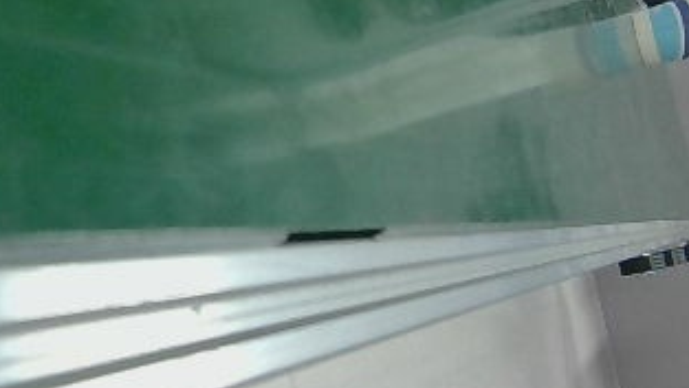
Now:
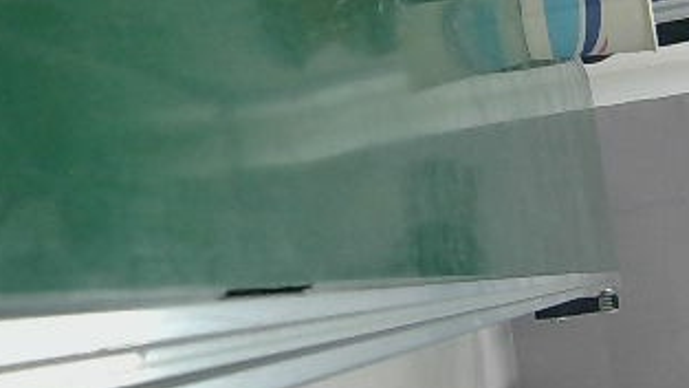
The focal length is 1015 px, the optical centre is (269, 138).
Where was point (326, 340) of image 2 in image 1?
[406, 290]
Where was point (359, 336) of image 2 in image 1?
[442, 285]
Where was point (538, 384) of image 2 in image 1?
[629, 343]
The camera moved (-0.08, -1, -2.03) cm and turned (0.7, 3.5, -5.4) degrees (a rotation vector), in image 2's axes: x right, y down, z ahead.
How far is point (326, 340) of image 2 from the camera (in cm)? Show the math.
Match in image 1: (406, 290)
Lens distortion: small
Corrected for the turn = (406, 290) rotated by (-0.7, -3.5, 5.4) degrees = (328, 311)
Disparity in y = 311 - 340 = -29 px
Pixels from centre = 311 - 138 = 173 px
Depth = (focal length · move down - pixels from centre · move ahead) / disparity = (1015 · (-1) - 173 · (-2.03)) / (-29) = (-1015 - (-351.19)) / (-29) = -663.81 / (-29) = 22.9 cm
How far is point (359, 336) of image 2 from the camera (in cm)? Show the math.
Match in image 1: (442, 285)
Lens distortion: small
Corrected for the turn = (442, 285) rotated by (-0.7, -3.5, 5.4) degrees = (364, 309)
Disparity in y = 309 - 336 = -27 px
Pixels from centre = 309 - 138 = 171 px
Depth = (focal length · move down - pixels from centre · move ahead) / disparity = (1015 · (-1) - 171 · (-2.03)) / (-27) = (-1015 - (-347.13)) / (-27) = -667.87 / (-27) = 24.7 cm
